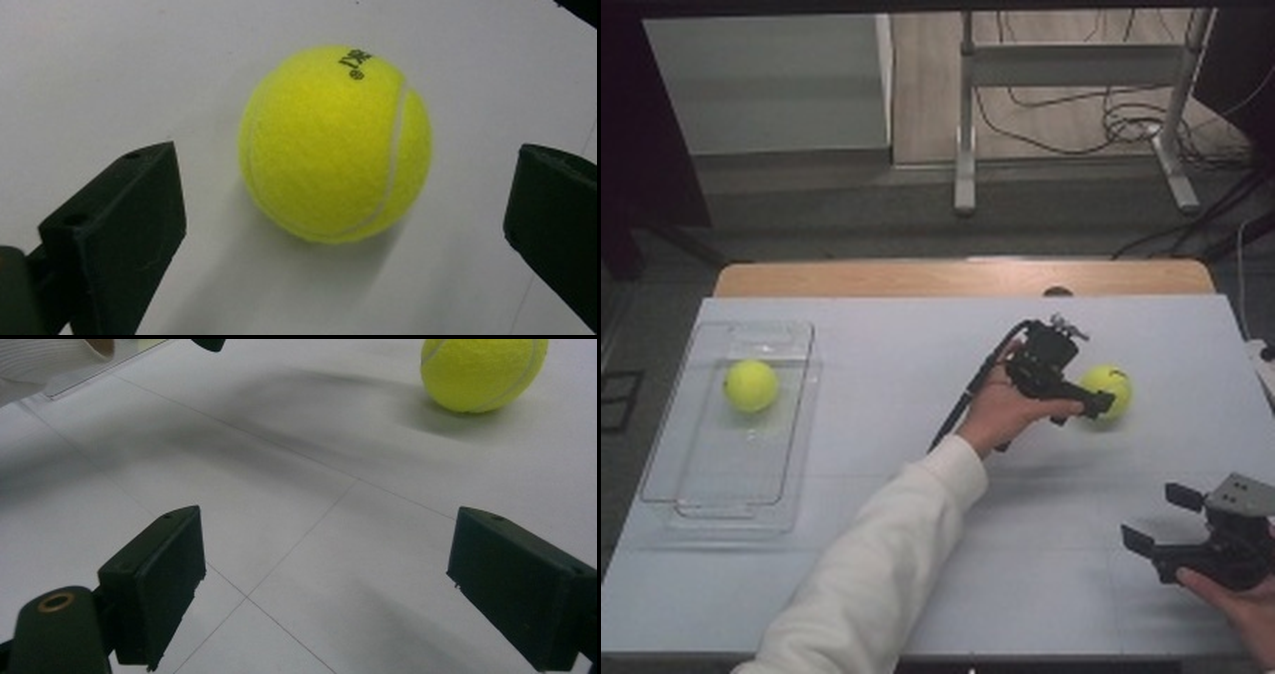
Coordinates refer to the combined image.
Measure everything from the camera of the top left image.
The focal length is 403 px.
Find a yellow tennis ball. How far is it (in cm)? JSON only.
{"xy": [335, 143], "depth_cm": 11.2}
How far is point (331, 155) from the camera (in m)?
0.112
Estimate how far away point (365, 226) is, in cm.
12.7
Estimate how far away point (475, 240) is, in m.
0.180
